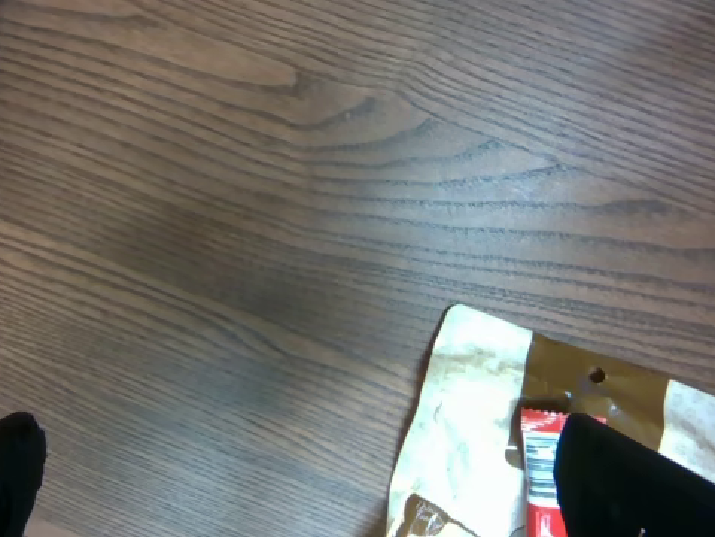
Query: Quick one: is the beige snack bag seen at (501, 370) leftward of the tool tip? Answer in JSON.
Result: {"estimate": false}
